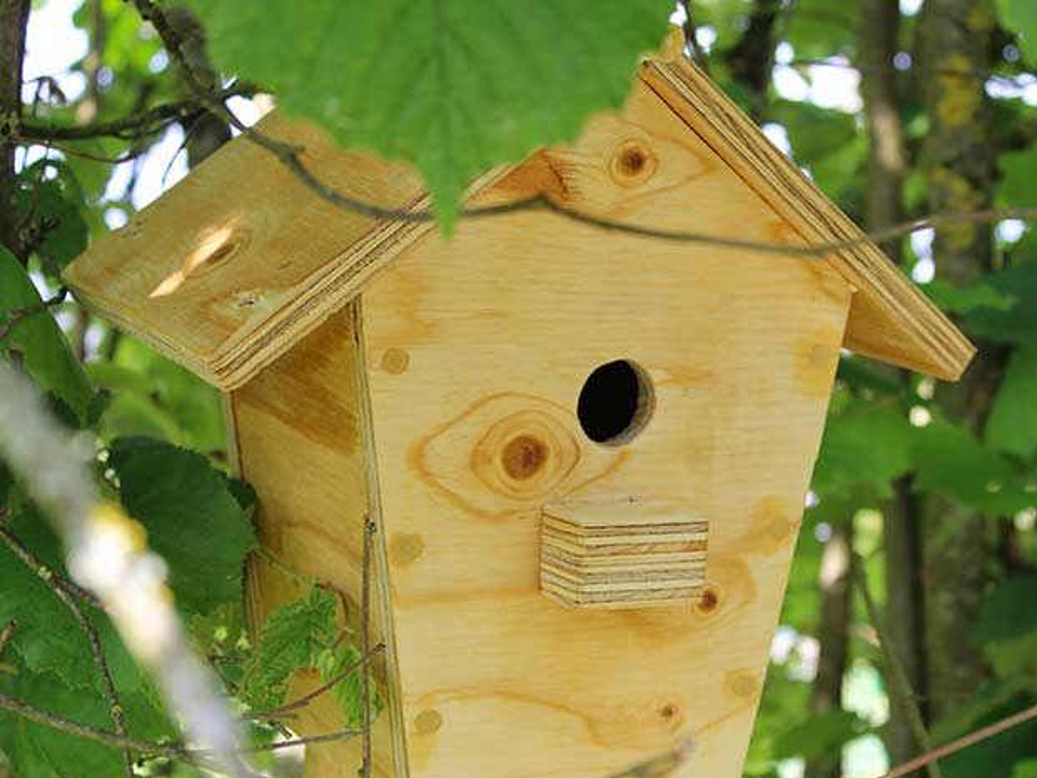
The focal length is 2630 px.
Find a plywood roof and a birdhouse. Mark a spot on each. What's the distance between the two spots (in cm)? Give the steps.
Plywood roof: at (318, 249), depth ≈ 92.1 cm
Birdhouse: at (528, 431), depth ≈ 95.8 cm
Gap across the image ≈ 9.6 cm
Depth gap = 95.8 - 92.1 = 3.7 cm
Distance = √(gap across the image² + depth gap²) = √(9.6² + 3.7²) = 10.3 cm
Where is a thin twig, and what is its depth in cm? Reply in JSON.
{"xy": [368, 671], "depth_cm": 92.9}
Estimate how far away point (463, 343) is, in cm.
93.9
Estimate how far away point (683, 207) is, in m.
0.97
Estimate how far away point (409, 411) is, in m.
0.93
